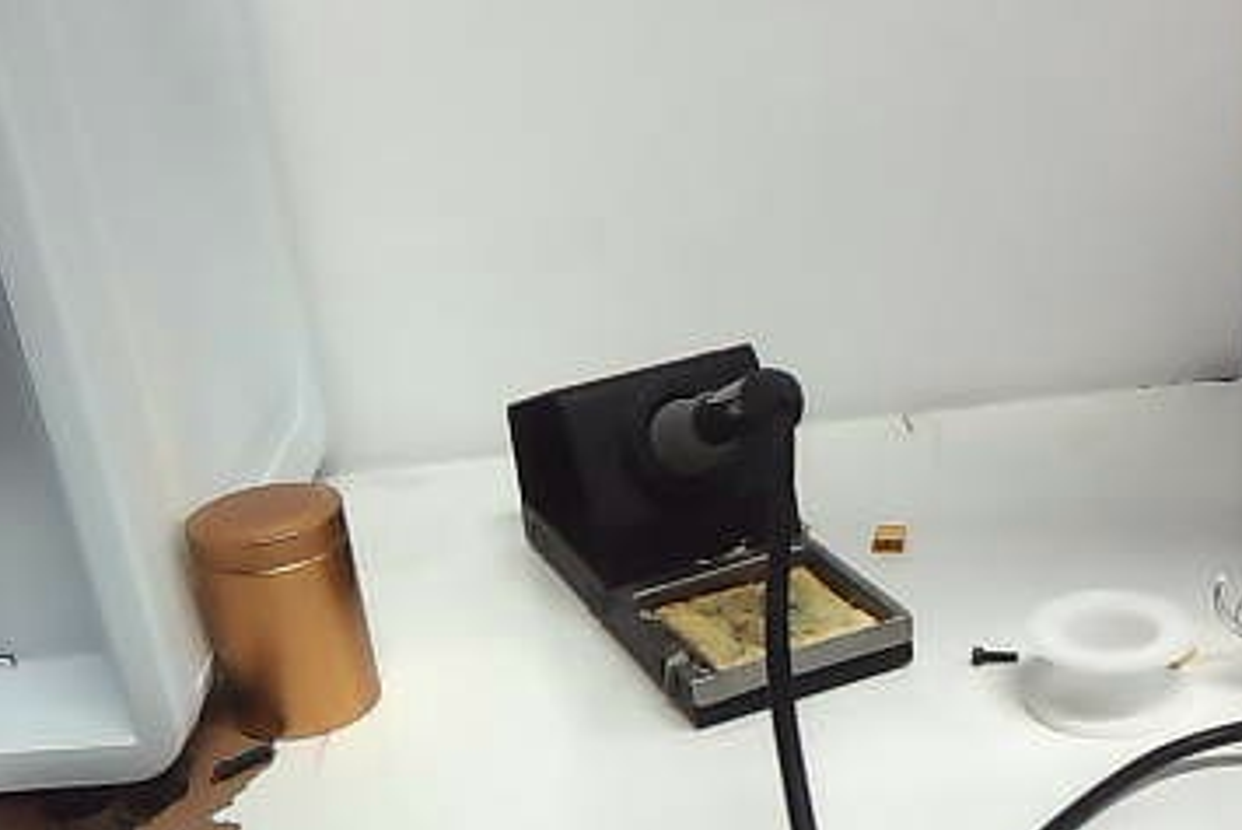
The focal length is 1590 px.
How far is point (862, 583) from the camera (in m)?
0.49
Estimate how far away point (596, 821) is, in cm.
40.8
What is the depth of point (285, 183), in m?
0.63
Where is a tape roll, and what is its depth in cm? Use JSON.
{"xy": [1100, 674], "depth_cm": 41.3}
